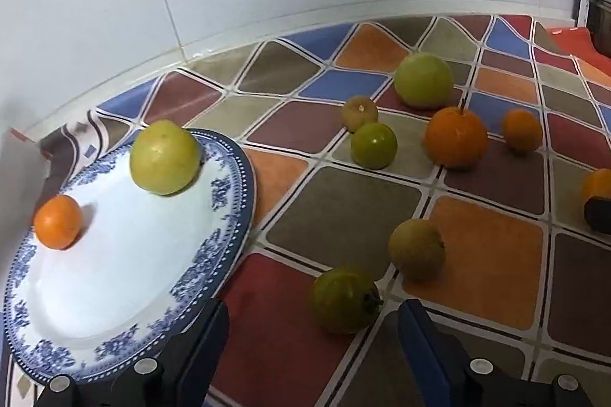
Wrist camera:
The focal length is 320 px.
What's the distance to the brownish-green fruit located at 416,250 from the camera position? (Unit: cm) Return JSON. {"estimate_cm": 13.0}
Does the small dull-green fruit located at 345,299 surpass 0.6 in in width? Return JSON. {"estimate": true}
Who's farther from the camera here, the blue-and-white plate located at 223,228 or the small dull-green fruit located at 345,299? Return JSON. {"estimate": "blue-and-white plate"}
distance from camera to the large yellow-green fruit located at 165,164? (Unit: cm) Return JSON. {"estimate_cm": 18.5}
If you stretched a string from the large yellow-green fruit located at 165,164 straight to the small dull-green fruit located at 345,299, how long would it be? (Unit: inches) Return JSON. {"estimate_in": 5.6}
